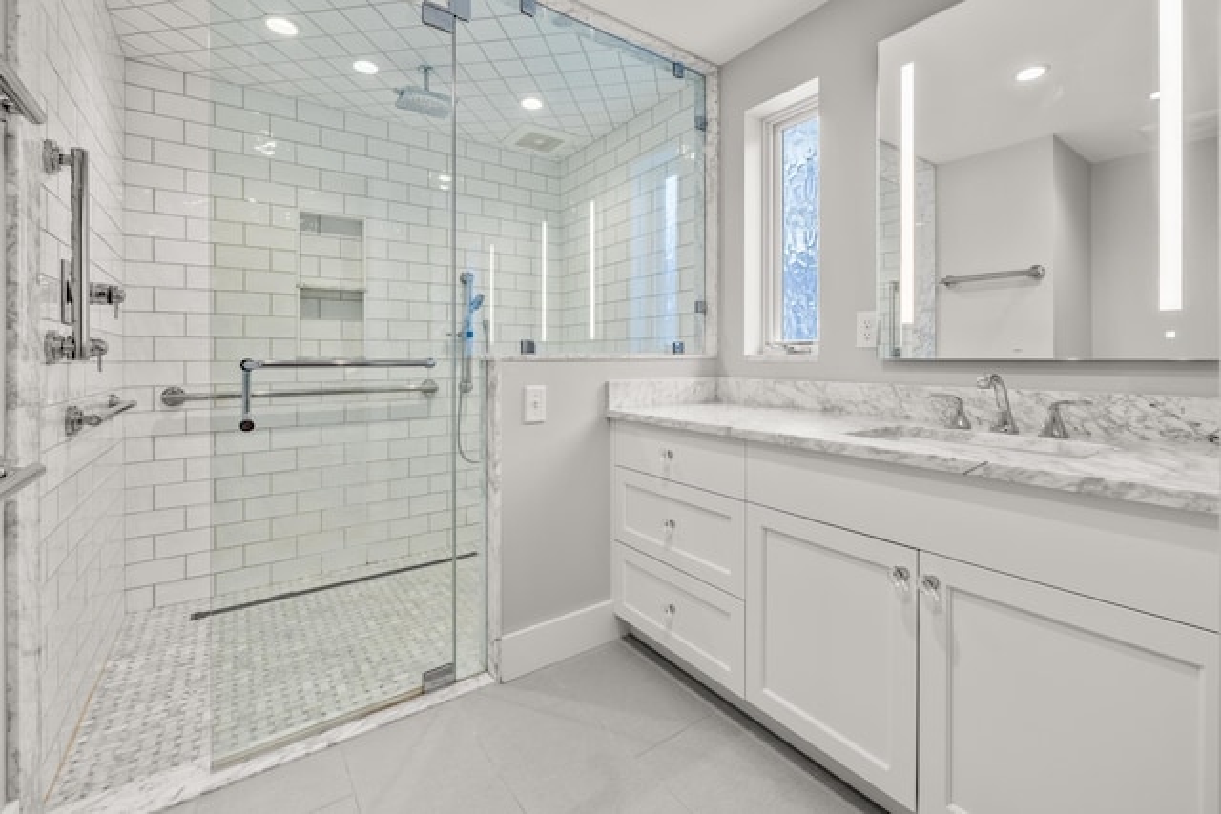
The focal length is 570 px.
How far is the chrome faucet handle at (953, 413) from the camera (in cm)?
168.3
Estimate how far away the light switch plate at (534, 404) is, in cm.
197.2
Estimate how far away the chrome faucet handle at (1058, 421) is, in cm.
147.6
